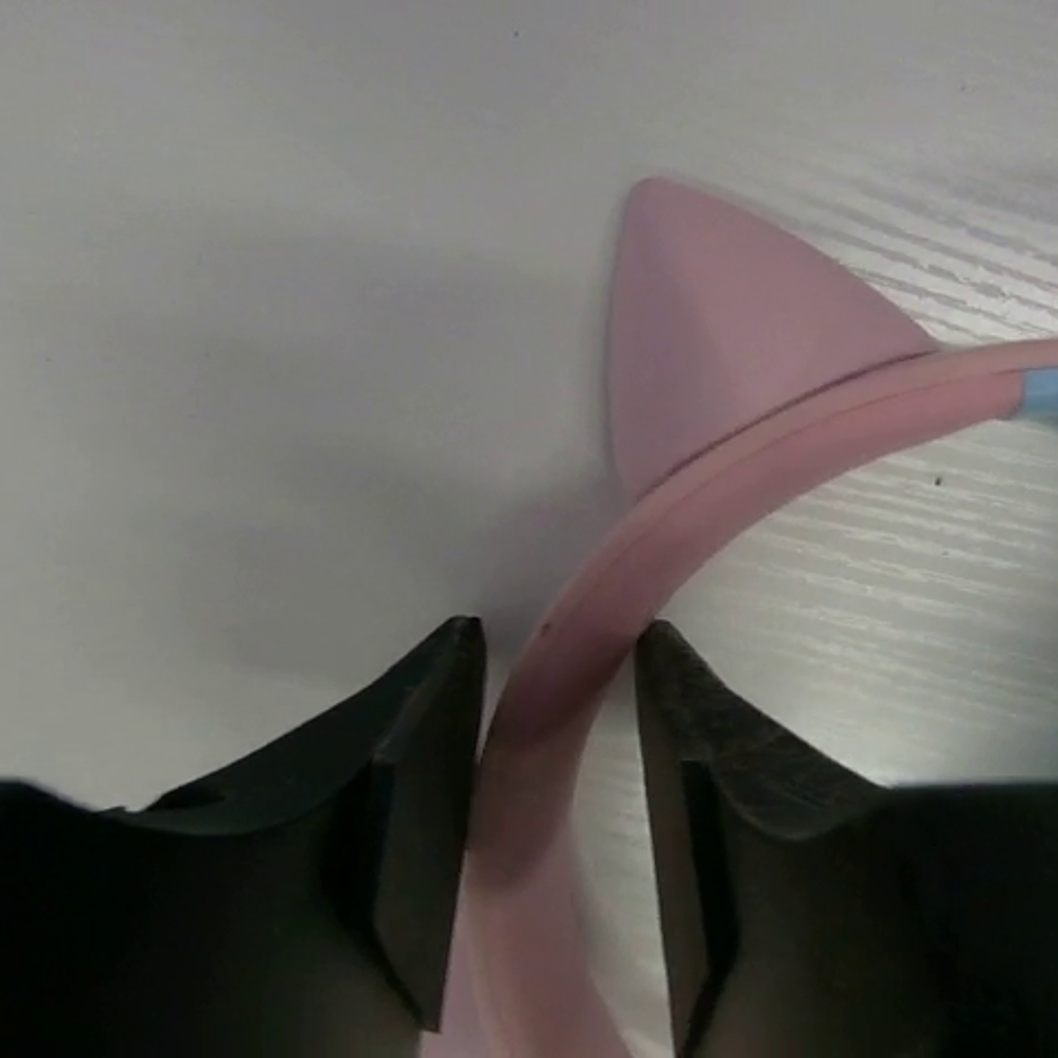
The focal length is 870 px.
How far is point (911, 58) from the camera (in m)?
0.126
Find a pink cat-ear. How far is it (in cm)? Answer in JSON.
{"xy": [739, 320], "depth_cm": 12.8}
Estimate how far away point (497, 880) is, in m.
0.140
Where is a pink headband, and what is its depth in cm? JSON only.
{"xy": [768, 373], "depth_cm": 12.8}
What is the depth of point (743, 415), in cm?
12.9
